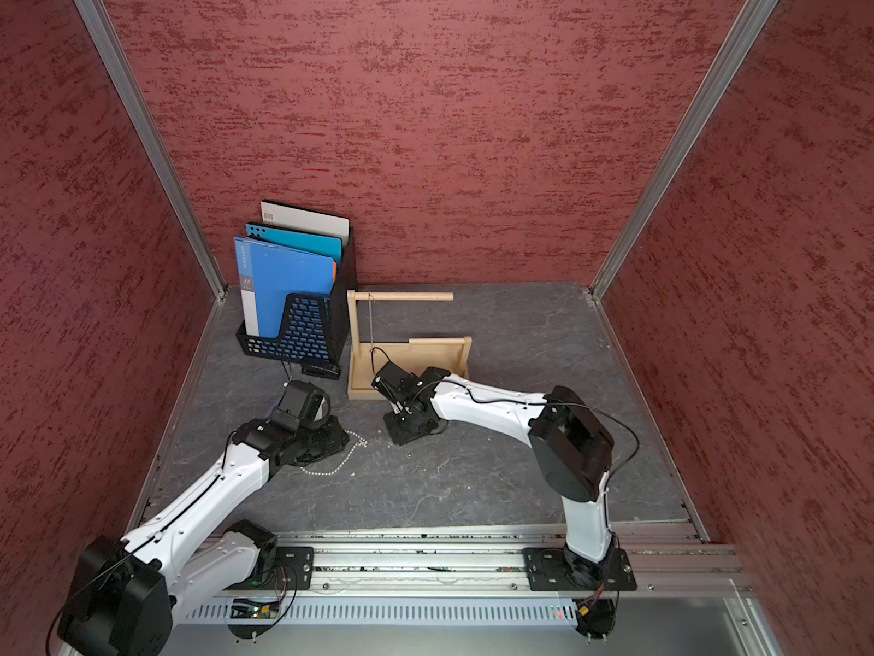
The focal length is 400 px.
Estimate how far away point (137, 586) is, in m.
0.390
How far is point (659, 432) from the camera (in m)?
0.994
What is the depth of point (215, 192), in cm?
101.5
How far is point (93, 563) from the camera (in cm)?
40.3
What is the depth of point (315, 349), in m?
0.995
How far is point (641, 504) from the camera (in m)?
0.840
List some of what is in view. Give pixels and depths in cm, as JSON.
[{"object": "white grey folder", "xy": [289, 217], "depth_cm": 100.1}, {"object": "teal folder", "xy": [319, 245], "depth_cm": 93.1}, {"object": "black mesh file holder", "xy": [317, 333], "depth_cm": 94.2}, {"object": "blue folder", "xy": [268, 273], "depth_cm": 90.2}]
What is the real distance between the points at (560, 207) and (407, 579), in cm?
94.5
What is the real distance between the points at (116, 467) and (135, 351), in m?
0.238
